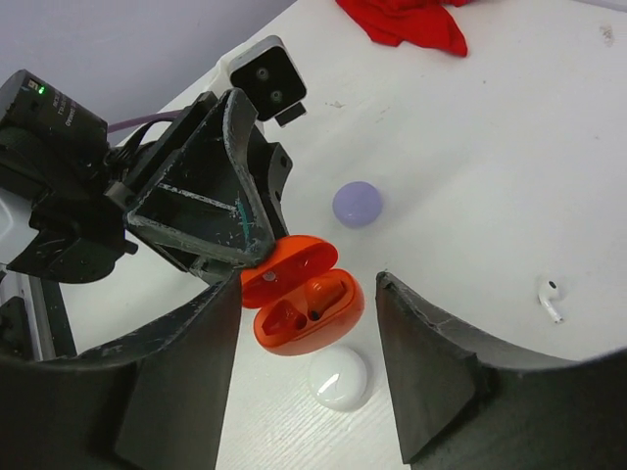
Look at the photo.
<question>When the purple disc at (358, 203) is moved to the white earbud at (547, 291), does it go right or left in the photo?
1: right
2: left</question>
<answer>1</answer>
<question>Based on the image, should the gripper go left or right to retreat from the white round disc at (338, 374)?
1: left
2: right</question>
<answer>1</answer>
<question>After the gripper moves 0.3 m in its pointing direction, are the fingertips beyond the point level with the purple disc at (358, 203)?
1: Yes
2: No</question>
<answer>1</answer>
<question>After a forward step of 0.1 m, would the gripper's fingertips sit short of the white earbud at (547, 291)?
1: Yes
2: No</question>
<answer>2</answer>
